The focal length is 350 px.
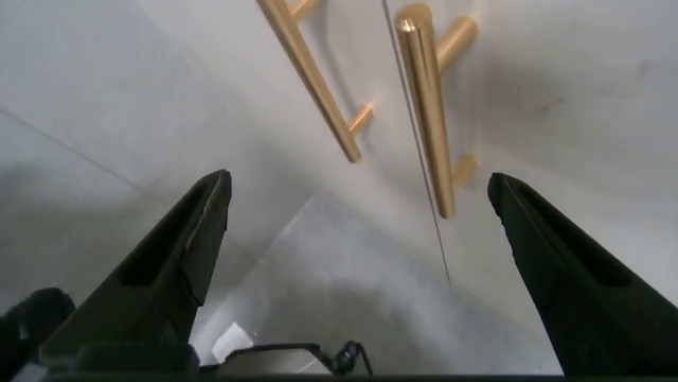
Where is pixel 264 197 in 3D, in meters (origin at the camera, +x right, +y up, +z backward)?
(-0.165, -0.015, -0.778)

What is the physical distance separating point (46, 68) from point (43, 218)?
226mm

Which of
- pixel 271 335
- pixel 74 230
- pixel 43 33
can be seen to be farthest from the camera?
pixel 271 335

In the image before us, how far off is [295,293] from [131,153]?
48.3cm

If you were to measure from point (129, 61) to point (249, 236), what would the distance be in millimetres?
462

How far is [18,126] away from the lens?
416mm

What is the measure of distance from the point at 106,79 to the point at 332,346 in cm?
65.0

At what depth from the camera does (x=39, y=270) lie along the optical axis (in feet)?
1.751

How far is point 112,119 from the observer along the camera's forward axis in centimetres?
47.3

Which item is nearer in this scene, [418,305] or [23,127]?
[23,127]

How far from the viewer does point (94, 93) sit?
1.446 feet

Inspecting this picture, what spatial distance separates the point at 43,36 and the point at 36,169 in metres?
0.178

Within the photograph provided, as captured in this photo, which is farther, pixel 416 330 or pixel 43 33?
pixel 416 330

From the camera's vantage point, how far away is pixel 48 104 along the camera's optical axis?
1.371 feet

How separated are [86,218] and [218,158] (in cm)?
22.4

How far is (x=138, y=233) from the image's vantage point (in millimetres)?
615

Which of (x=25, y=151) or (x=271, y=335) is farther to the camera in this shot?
(x=271, y=335)

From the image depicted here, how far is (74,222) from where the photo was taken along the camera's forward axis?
0.529 metres

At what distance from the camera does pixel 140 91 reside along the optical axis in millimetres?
473

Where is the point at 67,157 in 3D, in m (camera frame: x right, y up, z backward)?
(-0.371, 0.046, -0.471)

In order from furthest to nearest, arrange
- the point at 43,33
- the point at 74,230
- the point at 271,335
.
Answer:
the point at 271,335
the point at 74,230
the point at 43,33

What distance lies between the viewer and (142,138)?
51.6cm

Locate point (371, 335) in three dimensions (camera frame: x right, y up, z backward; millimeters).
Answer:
(72, -308, -736)
